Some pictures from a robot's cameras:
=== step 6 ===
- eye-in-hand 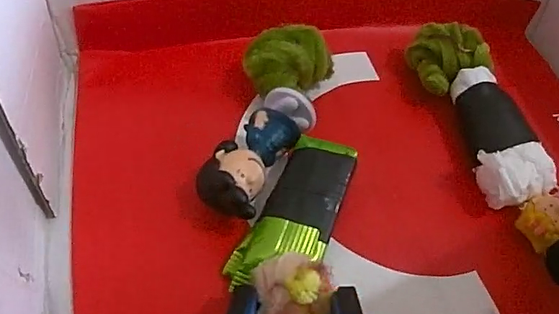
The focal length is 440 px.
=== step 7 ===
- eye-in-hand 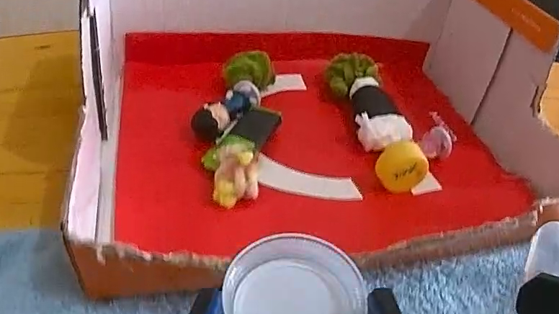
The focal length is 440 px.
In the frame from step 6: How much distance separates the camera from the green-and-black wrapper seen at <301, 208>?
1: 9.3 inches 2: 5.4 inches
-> 2
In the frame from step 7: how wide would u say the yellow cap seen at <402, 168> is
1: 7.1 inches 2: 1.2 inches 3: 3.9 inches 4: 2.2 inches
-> 2
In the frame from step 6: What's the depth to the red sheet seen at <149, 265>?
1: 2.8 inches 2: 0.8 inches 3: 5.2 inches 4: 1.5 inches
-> 3
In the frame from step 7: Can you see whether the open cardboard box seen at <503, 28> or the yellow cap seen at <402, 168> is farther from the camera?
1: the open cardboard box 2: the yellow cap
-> 1
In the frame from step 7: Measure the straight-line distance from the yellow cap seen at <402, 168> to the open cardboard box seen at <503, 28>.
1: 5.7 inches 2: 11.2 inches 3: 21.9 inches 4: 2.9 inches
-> 1
